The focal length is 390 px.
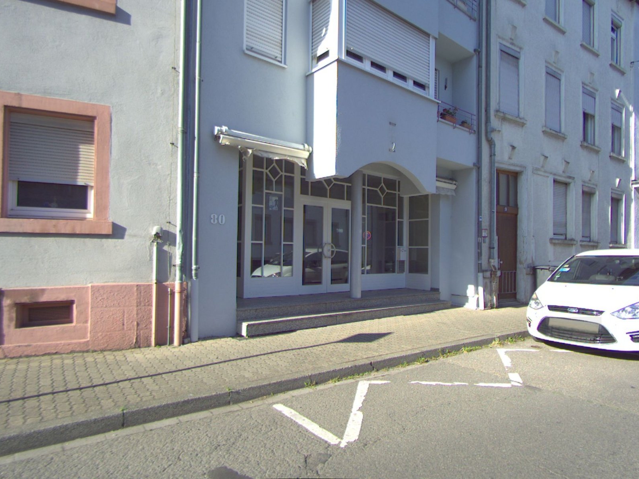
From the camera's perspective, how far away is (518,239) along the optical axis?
37.1 ft

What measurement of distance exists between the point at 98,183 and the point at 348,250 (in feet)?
18.6

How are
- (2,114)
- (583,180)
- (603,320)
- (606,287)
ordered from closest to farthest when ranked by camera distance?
(2,114)
(603,320)
(606,287)
(583,180)

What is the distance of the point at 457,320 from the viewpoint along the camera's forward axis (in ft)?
25.8

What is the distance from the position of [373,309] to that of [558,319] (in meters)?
3.21

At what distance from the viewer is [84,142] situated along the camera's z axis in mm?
5442

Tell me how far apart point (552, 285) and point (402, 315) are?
9.04ft

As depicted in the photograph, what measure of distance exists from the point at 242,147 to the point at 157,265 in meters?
2.19

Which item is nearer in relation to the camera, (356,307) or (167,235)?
(167,235)

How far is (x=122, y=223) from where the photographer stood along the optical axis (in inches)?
215

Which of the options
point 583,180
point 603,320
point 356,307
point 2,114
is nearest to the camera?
point 2,114

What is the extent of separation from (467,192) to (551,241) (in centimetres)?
437

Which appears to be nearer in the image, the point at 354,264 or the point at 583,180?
the point at 354,264

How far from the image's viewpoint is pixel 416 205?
11309 millimetres

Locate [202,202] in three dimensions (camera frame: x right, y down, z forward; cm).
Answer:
(-180, -55, 603)

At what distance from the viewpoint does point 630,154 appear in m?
16.1

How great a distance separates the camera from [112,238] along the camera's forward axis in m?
5.40

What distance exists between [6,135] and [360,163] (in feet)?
17.2

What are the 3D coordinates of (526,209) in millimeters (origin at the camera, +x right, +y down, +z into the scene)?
(5949, -832, 11448)

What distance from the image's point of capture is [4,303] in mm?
4824

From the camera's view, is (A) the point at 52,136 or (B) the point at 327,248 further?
(B) the point at 327,248

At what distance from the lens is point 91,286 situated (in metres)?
5.21

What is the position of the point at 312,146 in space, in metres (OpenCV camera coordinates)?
(-0.13, -1.62, 7.13)
